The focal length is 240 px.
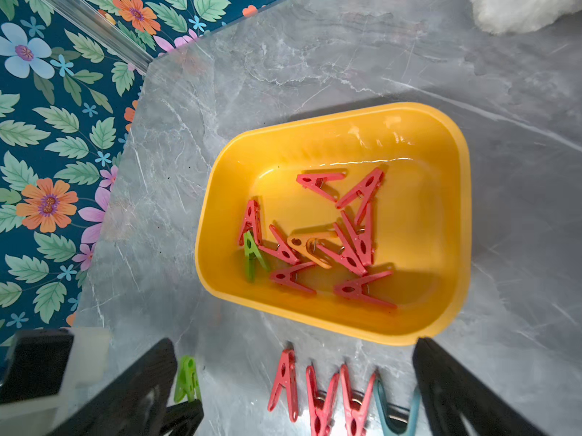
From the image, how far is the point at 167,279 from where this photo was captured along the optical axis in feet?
1.238

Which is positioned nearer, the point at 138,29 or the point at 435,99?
the point at 435,99

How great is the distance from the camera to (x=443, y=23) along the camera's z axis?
0.827ft

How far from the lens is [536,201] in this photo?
0.190m

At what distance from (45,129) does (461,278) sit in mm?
722

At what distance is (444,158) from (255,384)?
0.278 m

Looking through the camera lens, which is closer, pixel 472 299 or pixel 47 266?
pixel 472 299

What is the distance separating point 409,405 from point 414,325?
80 mm

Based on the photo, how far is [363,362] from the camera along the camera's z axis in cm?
22.4

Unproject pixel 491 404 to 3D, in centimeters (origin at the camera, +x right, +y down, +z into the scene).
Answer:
(4.9, 4.3, 6.2)

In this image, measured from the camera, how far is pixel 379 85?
27.2 cm

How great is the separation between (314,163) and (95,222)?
0.575 metres

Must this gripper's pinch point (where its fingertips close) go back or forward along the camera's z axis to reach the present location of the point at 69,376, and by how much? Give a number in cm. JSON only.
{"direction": "forward", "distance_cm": 4.3}

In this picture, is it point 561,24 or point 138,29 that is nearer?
point 561,24

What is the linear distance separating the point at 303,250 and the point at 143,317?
30.1cm

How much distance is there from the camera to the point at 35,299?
19.65 inches

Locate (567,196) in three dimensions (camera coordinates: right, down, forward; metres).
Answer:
(0.203, -0.015, 0.182)

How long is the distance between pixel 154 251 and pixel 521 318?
457 mm

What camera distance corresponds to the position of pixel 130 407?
0.077 meters

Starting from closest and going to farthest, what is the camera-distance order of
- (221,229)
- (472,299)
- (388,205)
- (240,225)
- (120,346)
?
(472,299)
(388,205)
(221,229)
(240,225)
(120,346)

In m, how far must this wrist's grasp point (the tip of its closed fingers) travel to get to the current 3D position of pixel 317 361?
0.172

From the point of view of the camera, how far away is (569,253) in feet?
0.575

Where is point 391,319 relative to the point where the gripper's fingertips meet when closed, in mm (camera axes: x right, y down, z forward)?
(80, 26, 100)

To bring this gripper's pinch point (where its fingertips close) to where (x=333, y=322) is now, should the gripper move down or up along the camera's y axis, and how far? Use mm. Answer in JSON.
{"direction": "down", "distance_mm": 22}

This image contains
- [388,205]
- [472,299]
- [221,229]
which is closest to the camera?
[472,299]

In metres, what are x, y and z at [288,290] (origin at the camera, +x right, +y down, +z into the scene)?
(-0.002, 0.073, 0.264)

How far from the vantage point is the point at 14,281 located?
18.57 inches
